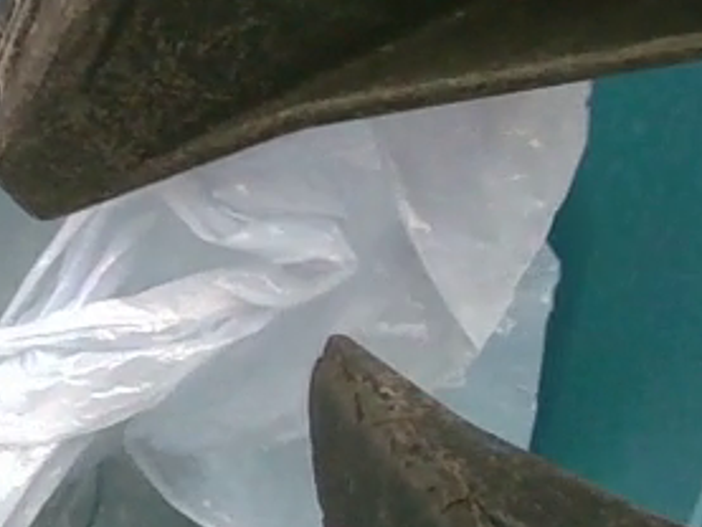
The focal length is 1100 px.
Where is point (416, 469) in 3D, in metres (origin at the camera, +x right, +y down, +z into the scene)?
(0.005, 0.018, 0.100)

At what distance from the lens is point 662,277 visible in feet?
0.762

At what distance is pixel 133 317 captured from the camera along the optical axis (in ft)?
0.388

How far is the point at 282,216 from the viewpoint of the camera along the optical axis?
0.404 feet

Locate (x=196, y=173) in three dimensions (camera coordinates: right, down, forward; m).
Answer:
(-0.017, -0.010, 0.121)

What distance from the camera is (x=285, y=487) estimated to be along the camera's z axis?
177 mm

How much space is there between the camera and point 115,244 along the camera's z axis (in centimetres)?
12.2

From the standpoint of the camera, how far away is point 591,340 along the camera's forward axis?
0.245m

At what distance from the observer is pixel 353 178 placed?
4.98 inches

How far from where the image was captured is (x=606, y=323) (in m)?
0.243

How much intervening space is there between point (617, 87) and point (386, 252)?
128mm

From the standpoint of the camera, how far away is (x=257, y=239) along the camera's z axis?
0.122 metres

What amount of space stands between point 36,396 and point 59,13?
5.0 cm

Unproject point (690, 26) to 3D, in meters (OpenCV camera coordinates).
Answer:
(0.027, -0.020, 0.097)

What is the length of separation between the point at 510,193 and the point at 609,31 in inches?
1.56
